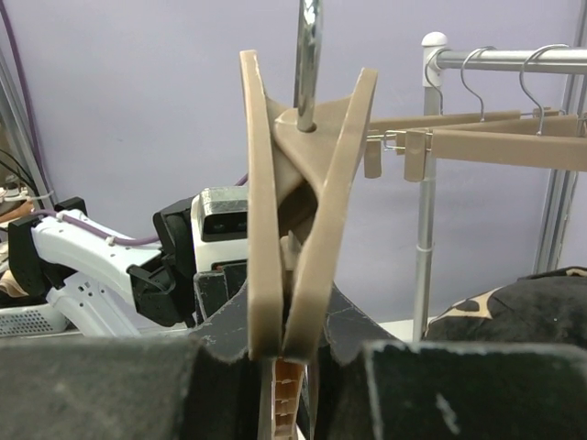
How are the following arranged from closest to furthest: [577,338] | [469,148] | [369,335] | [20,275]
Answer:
[369,335], [469,148], [577,338], [20,275]

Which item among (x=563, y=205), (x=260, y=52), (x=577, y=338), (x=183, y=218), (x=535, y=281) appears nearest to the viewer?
(x=183, y=218)

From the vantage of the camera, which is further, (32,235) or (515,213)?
(515,213)

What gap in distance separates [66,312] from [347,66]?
594 millimetres

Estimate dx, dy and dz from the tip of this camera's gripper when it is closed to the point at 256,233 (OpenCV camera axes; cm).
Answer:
(-0.6, -1.5, -7.1)

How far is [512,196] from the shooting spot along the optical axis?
82.7 centimetres

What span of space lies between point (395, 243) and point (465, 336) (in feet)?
0.94

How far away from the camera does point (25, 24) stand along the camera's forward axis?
0.66m

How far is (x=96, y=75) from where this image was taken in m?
0.69

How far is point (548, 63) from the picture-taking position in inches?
12.72

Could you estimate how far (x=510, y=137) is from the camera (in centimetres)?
36.3

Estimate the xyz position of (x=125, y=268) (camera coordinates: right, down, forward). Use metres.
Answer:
(-0.181, 0.052, 0.427)

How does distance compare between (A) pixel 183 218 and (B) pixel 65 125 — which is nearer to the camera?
(A) pixel 183 218

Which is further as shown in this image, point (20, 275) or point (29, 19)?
point (29, 19)

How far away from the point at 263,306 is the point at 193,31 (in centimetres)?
70.9

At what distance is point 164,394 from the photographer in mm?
31

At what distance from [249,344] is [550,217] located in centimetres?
93.9

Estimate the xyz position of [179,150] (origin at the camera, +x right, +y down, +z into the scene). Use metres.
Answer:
(-0.216, -0.131, 0.752)

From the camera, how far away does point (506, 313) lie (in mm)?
573

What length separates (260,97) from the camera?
10.4 centimetres

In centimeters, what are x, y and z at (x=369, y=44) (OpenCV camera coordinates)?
(13.2, -30.6, 68.8)

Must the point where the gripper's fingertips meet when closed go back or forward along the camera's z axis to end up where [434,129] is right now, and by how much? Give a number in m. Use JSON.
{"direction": "forward", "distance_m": 0.249}

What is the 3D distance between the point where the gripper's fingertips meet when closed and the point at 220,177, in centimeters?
65.0

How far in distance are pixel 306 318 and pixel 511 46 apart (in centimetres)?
80.8

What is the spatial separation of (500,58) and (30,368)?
1.444 ft

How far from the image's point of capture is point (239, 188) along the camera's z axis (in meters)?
0.30

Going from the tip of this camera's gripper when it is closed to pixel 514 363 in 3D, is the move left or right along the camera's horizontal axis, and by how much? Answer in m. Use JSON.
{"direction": "right", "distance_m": 0.019}
